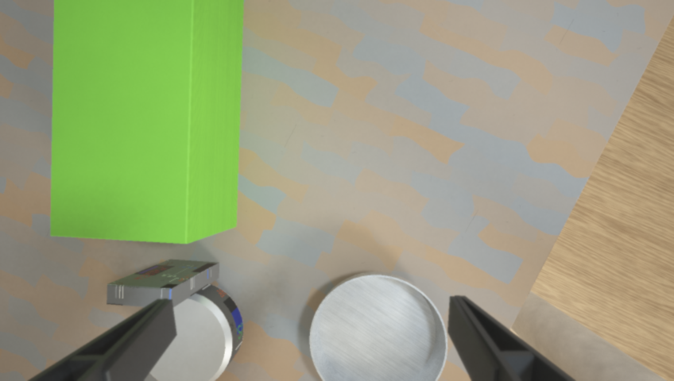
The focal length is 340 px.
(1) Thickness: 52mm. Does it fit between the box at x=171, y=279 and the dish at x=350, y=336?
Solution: yes
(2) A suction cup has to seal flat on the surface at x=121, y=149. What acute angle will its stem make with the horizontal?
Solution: approximately 90°
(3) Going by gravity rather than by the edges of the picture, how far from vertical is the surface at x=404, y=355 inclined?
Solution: approximately 90°
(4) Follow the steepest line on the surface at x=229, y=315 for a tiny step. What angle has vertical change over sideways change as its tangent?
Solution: approximately 89°
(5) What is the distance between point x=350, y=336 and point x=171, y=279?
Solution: approximately 156mm
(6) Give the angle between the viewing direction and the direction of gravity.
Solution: approximately 5°
